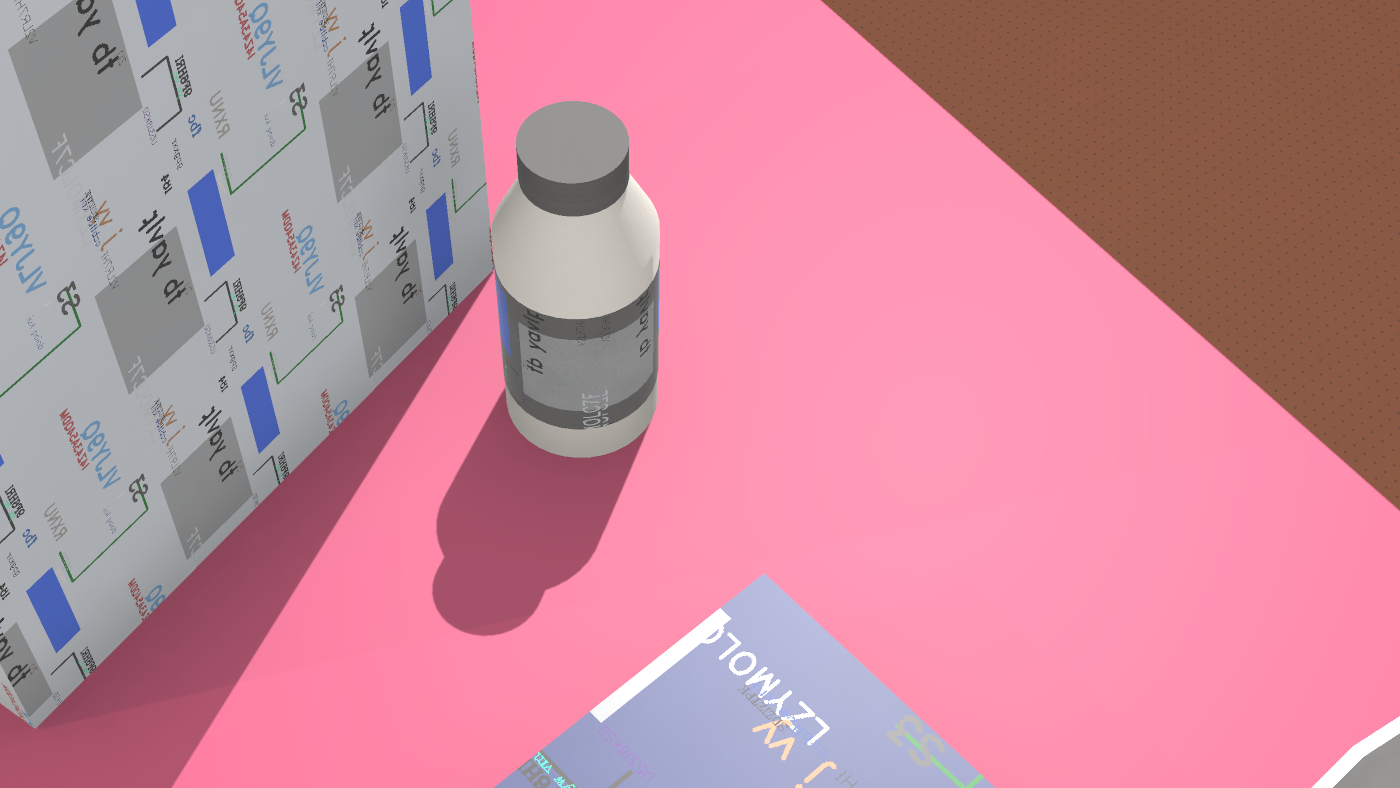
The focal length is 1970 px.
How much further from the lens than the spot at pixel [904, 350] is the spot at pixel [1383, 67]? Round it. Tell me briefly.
The extra depth of the spot at pixel [1383, 67] over the spot at pixel [904, 350] is 121cm.
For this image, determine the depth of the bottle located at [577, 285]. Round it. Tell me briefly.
The bottle located at [577, 285] appears at a camera distance of 53cm.
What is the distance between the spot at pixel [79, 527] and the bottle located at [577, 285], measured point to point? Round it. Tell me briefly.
Straight-line distance, the spot at pixel [79, 527] to the bottle located at [577, 285]: 14cm.
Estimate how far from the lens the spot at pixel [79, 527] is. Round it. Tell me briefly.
The distance between the lens and the spot at pixel [79, 527] is 51cm.
